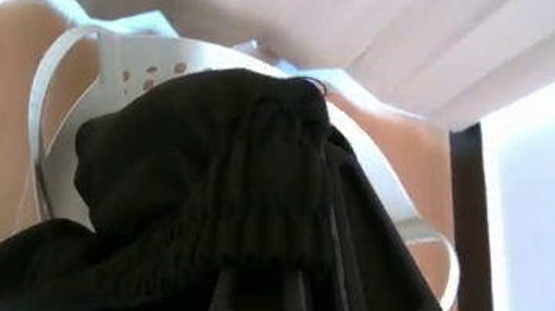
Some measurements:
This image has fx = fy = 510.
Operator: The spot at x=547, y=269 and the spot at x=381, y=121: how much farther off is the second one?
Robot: 228 millimetres
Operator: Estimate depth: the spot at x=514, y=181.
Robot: 1026 millimetres
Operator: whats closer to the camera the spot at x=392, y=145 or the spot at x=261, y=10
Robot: The spot at x=261, y=10
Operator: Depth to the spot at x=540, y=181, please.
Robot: 978 millimetres
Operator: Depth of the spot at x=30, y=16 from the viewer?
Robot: 869 millimetres
